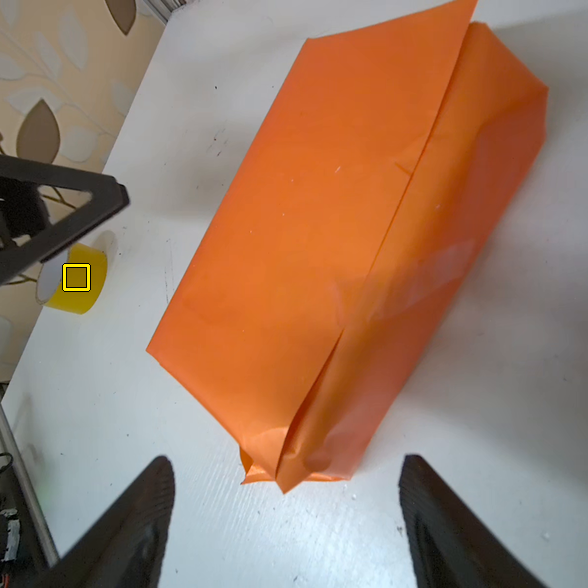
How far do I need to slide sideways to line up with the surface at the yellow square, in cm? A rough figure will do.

It comes to 27 cm to the left.

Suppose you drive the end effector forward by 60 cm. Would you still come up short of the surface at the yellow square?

no

